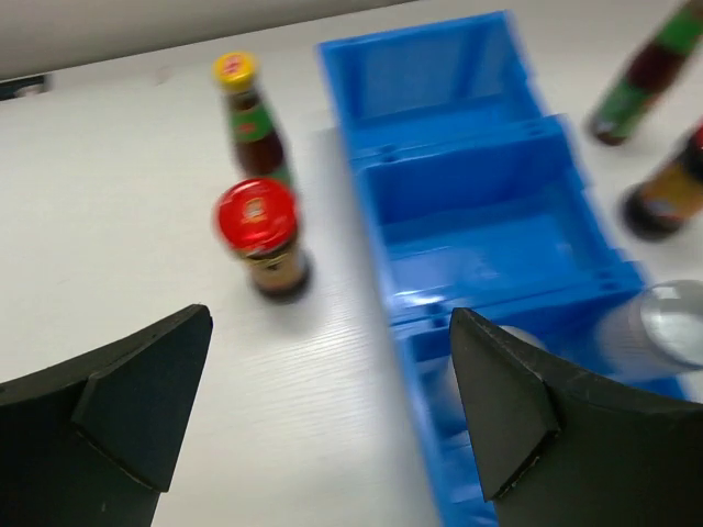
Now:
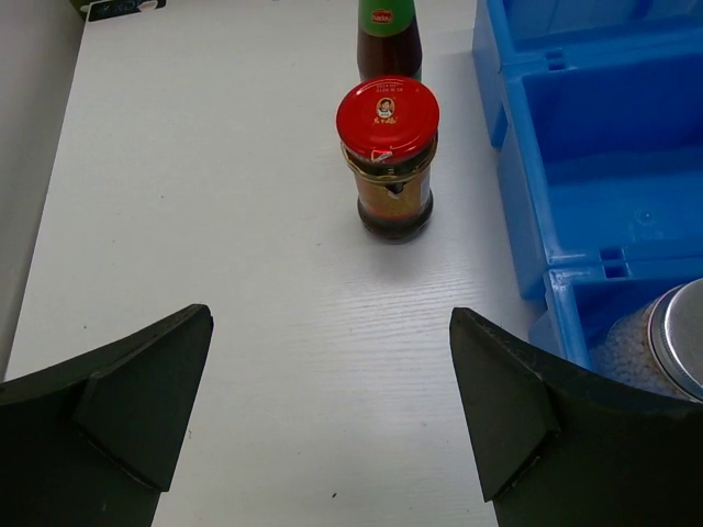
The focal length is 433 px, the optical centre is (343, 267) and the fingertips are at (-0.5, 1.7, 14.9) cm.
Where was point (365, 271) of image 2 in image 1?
[260, 332]
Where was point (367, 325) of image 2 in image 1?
[267, 379]
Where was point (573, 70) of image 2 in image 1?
[403, 162]
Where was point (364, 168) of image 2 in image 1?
[244, 255]
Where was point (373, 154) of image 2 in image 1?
[249, 246]
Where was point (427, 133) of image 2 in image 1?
[291, 226]
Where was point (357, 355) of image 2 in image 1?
[261, 406]
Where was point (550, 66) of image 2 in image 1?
[385, 159]
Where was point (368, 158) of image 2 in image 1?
[246, 250]
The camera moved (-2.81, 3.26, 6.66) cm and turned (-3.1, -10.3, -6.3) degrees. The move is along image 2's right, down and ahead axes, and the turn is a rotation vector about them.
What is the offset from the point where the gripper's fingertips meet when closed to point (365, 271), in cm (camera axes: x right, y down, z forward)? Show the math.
In image 1: (260, 332)
Lens distortion: small
Without the rotation = (260, 332) rotated by (3.1, 10.3, 6.3) degrees = (334, 302)
Disparity in x = 334 − 365 = -31 px
Pixels from centre = 334 − 343 = -9 px
Depth = (focal length × move right − pixels from centre × move ahead) / disparity = (433 × (-2.81) − (-9) × 6.66) / (-31) = (-1216.73 − (-59.94)) / (-31) = -1156.79 / (-31) = 37.3 cm
Right of the camera = (x − centre x) × depth / focal length = (365 − 343) × 37.3 / 433 = 1.9 cm
Down from the camera = (y − centre y) × depth / focal length = (271 − 267) × 37.3 / 433 = 0.3 cm
From the fingertips = (right, down, depth) − fingertips = (1.9, 0.3, 37.3) − (-0.5, 1.7, 14.9) = (2.4, -1.4, 22.4) cm
Would closing now pinch that exact spot? no
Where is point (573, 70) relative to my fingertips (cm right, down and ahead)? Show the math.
In image 1: (403, 162)
Lens distortion: small
Without the rotation = (403, 162) rotated by (3.1, 10.3, 6.3) degrees = (500, 144)
Disparity in y = 144 − 70 = 74 px
Pixels from centre = 144 − 267 = -123 px
Depth = (focal length × move down − pixels from centre × move ahead) / disparity = (433 × 3.26 − (-123) × 6.66) / 74 = (1411.58 − (-819.18)) / 74 = 2230.76 / 74 = 30.1 cm
Right of the camera ≈ 16.3 cm
Down from the camera ≈ -13.9 cm
From the fingertips = (right, down, depth) − fingertips = (16.3, -13.9, 30.1) − (-0.5, 1.7, 14.9) = (16.8, -15.6, 15.2) cm
Would closing now pinch that exact spot? no
